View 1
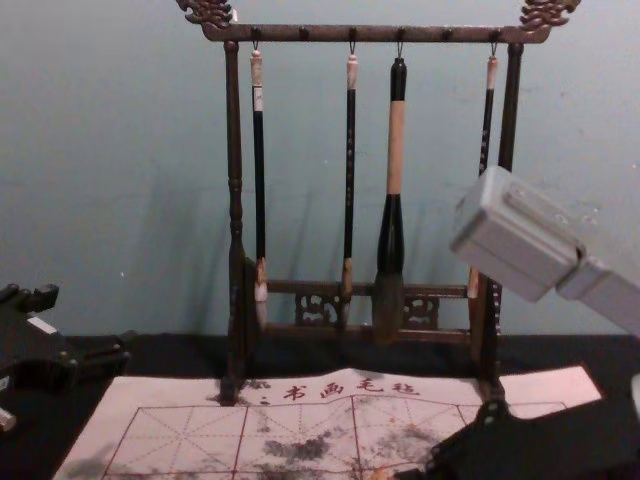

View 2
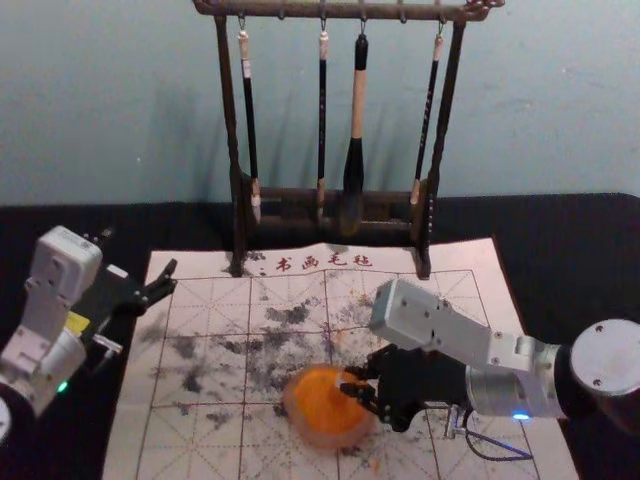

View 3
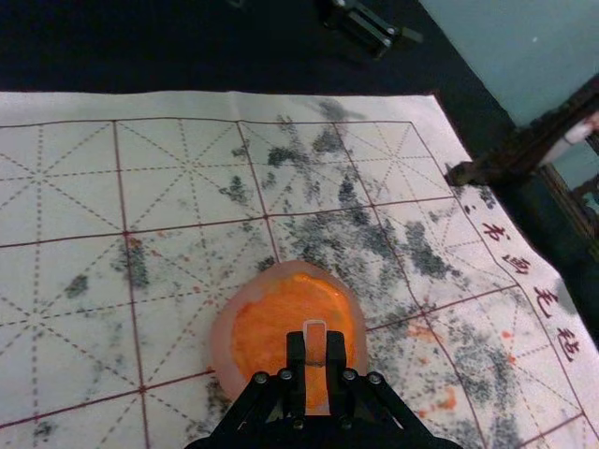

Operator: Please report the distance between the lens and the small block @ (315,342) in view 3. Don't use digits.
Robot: One hundred fifty-one millimetres.
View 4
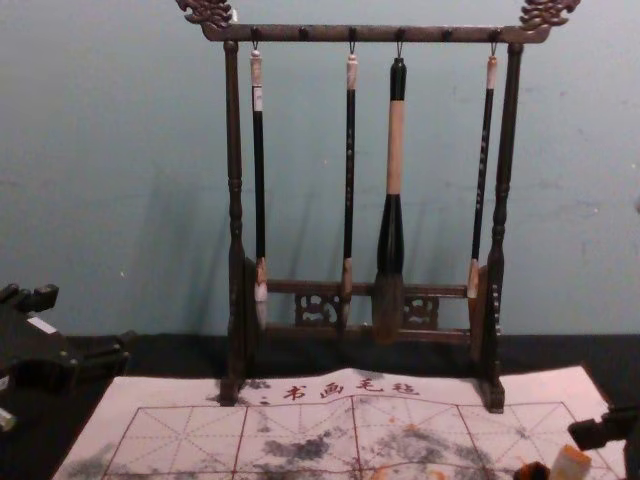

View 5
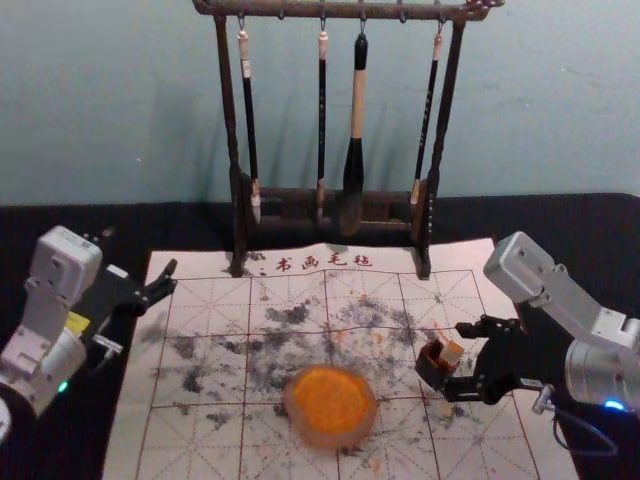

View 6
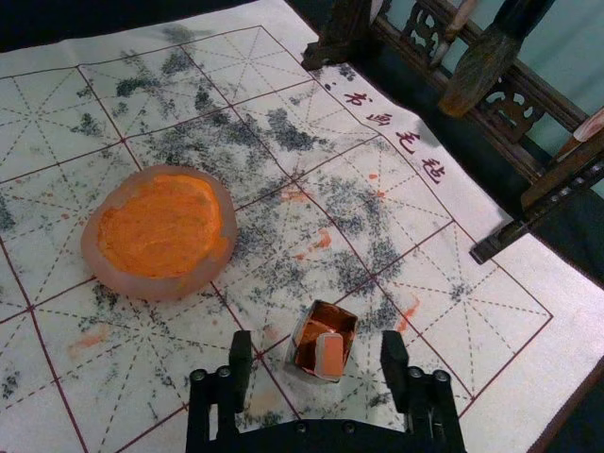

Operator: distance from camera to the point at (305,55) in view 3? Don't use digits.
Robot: Four hundred nine millimetres.
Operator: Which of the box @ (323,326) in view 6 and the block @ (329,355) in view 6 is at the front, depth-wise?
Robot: The block.
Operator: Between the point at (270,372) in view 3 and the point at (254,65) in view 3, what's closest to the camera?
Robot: The point at (270,372) in view 3.
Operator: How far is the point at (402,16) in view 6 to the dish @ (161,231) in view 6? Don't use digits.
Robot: Three hundred fifty-four millimetres.
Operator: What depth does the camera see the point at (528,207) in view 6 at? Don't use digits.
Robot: Two hundred sixty-nine millimetres.
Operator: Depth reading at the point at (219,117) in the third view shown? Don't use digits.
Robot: Three hundred twenty-two millimetres.
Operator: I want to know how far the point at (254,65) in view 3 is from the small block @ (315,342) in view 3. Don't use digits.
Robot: Three hundred ten millimetres.
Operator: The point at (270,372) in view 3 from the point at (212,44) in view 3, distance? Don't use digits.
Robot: Three hundred twenty millimetres.
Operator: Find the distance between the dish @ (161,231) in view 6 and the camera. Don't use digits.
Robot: Two hundred forty-six millimetres.
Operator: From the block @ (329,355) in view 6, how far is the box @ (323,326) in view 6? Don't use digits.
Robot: Forty-eight millimetres.
